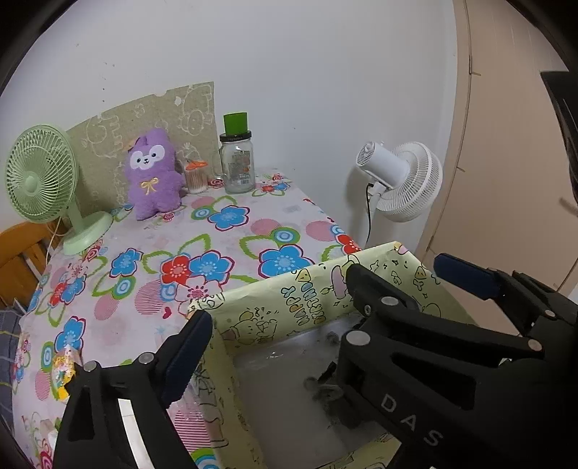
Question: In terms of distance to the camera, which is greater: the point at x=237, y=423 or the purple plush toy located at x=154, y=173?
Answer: the purple plush toy located at x=154, y=173

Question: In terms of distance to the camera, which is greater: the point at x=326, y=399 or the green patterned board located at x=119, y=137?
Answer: the green patterned board located at x=119, y=137

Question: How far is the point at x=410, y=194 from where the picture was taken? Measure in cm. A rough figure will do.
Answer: 58 centimeters

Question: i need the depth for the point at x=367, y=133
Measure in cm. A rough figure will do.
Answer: 69 centimeters

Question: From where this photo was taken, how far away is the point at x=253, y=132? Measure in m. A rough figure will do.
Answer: 0.55 meters

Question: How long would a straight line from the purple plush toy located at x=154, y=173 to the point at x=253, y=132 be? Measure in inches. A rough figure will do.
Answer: 12 inches

